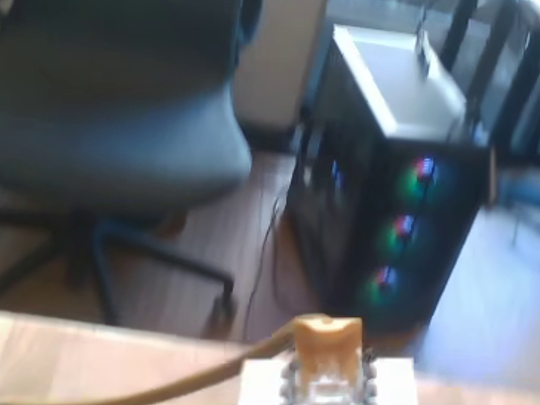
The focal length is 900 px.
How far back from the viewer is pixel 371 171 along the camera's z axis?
65.35 inches

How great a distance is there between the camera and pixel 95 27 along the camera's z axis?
1.57 meters

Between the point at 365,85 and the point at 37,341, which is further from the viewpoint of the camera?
the point at 365,85

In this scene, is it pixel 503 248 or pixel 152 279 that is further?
pixel 503 248

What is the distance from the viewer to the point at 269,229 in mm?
2188

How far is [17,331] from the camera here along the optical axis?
2.444ft

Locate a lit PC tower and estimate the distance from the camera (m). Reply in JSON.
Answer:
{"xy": [387, 190], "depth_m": 1.693}

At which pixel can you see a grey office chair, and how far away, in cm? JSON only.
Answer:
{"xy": [107, 70], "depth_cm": 160.6}

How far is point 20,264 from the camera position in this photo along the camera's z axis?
1.74 meters

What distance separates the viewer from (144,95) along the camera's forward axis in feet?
5.27

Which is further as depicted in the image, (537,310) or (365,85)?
(537,310)

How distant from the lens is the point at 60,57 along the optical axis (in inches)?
62.71

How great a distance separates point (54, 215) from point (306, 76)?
695 mm

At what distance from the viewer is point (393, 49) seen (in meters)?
1.92

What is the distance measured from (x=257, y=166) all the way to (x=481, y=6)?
712 millimetres

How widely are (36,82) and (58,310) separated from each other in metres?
0.46

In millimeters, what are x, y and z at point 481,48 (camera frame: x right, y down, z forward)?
(517, -378, 2177)

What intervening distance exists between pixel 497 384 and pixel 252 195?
0.76 metres

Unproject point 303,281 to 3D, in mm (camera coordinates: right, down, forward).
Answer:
(76, 179, 2061)
